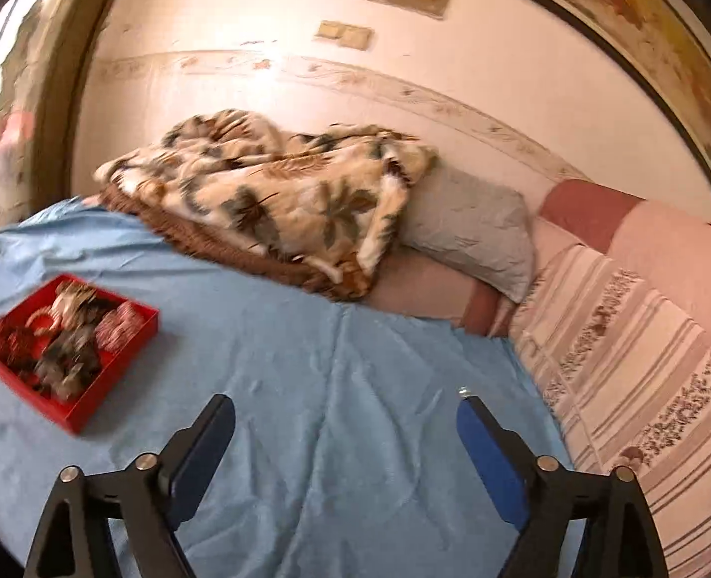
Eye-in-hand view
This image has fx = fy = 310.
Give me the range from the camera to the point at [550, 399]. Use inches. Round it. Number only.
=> 20
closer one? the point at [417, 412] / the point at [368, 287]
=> point at [417, 412]
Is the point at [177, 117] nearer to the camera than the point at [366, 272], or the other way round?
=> point at [366, 272]
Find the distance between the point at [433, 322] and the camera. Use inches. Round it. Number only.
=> 29
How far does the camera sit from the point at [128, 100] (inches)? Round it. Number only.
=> 31
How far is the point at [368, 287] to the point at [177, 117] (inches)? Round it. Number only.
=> 36
